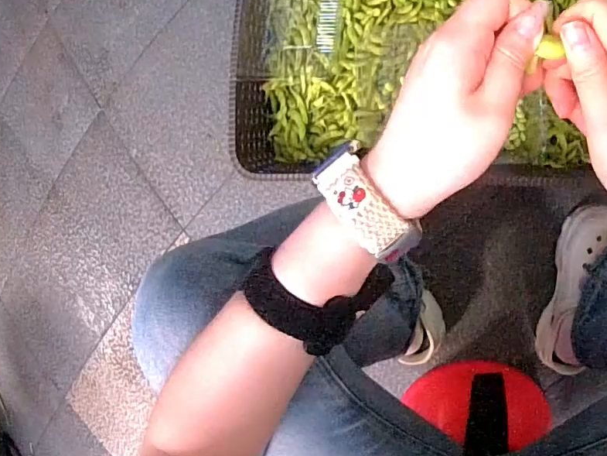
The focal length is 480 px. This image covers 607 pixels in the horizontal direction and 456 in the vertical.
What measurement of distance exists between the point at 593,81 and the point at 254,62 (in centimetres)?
58.9

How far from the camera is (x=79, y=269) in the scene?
976 millimetres

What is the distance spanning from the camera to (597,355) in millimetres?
475

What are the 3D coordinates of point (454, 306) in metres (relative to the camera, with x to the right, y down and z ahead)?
(0.234, 0.124, 0.712)

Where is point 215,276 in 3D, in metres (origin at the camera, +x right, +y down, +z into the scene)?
(-0.059, 0.031, 0.307)

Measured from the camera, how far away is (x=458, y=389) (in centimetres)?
67.8

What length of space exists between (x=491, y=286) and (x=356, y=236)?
21.41 inches

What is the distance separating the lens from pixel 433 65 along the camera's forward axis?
18.3cm

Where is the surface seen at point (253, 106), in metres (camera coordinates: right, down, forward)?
(-0.080, -0.175, 0.690)

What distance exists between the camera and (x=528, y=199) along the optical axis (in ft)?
2.107

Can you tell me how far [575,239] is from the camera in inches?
23.04

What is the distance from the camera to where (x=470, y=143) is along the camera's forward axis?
0.185m

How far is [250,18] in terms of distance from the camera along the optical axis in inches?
26.21

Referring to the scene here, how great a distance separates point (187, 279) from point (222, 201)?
1.685 ft

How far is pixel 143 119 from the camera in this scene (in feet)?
2.799
